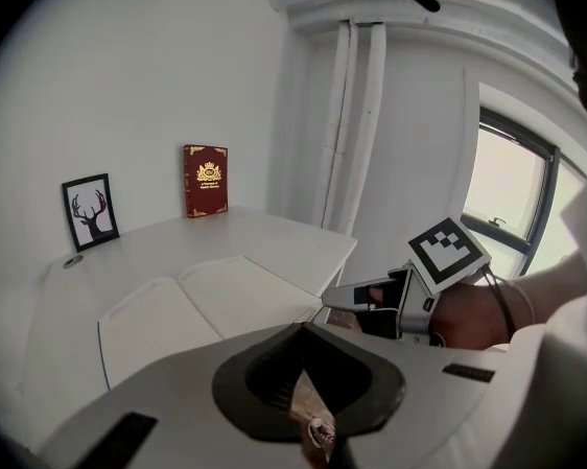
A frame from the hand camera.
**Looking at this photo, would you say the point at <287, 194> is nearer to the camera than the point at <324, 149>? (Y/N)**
N.

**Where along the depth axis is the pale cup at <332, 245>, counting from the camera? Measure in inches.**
There isn't a pale cup in this view.

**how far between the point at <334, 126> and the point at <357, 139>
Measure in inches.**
5.6 inches.

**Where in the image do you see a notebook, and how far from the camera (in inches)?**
<202, 302>, 8.2 inches

